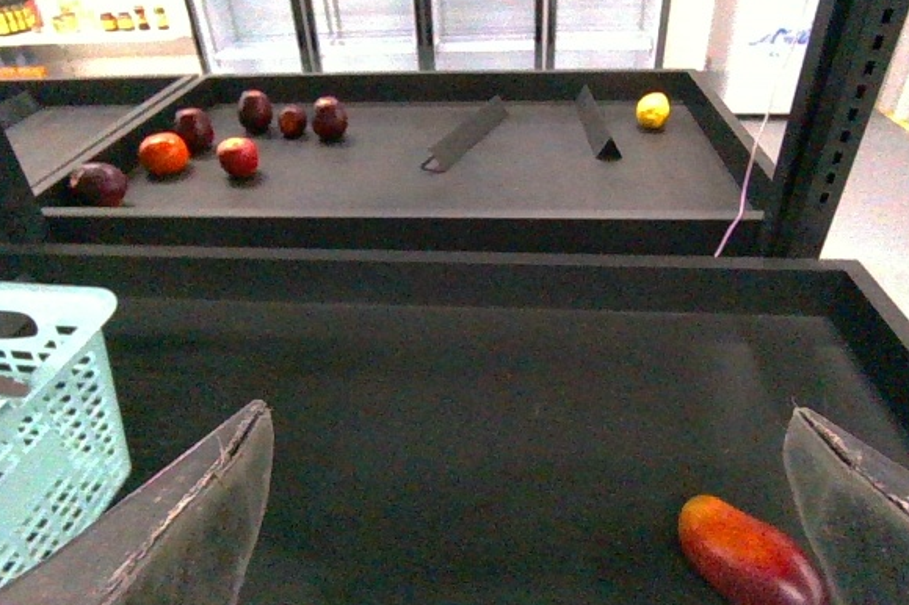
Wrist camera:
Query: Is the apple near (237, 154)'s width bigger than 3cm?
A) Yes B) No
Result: A)
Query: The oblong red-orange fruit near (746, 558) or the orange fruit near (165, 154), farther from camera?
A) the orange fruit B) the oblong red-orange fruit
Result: A)
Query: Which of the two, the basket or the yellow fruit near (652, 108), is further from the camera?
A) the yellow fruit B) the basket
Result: A)
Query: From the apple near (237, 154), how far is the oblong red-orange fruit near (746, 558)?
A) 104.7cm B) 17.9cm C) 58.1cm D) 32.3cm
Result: A)
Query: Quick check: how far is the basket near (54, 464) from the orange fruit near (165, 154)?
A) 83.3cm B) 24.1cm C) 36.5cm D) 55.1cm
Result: A)
